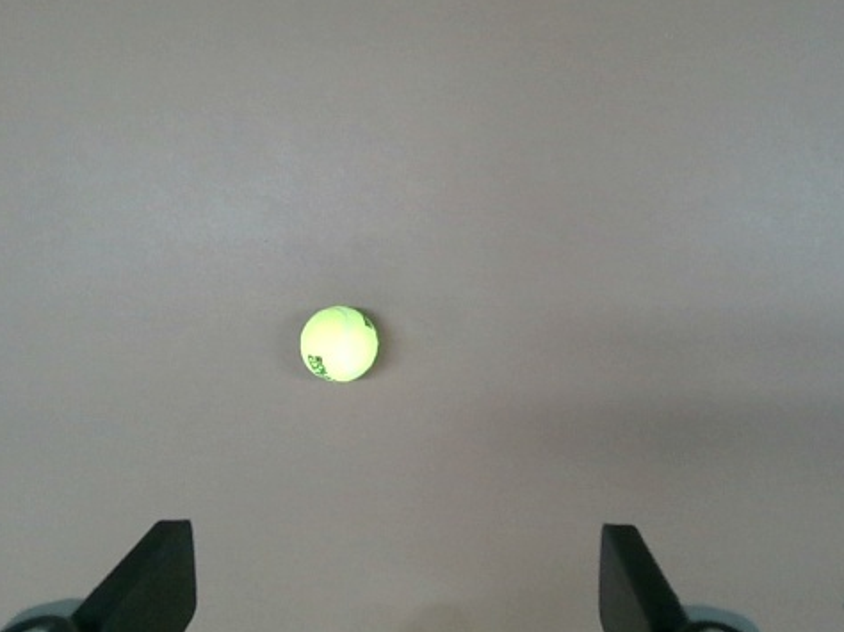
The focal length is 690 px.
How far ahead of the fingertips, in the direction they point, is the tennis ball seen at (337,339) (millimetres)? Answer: Roughly 429mm.
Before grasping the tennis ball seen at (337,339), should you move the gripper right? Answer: No.
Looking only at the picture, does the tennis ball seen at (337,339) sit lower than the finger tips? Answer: No.
